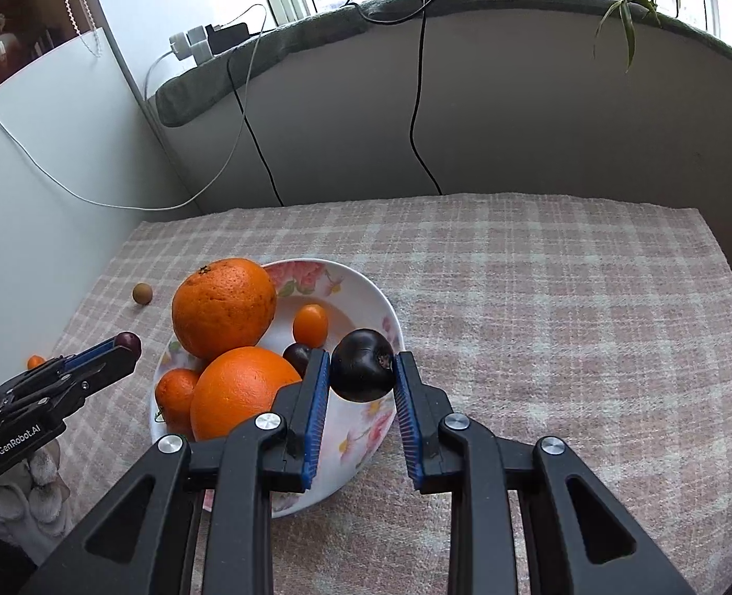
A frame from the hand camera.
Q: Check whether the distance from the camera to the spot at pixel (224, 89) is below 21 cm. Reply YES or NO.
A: NO.
